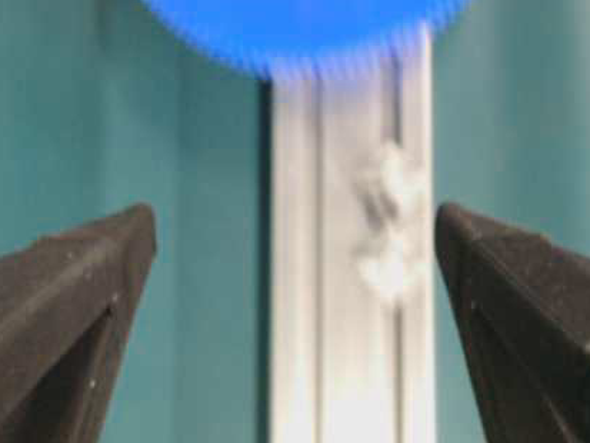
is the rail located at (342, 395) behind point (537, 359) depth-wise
Yep
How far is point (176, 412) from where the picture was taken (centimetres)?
Maybe 36.4 cm.
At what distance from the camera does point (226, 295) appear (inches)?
About 14.4 in.
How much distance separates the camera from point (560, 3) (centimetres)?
The camera is 35.4 cm from point (560, 3).
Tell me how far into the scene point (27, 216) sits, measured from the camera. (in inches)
Depth: 15.0 in.
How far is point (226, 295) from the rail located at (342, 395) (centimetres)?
Just about 6.1 cm.
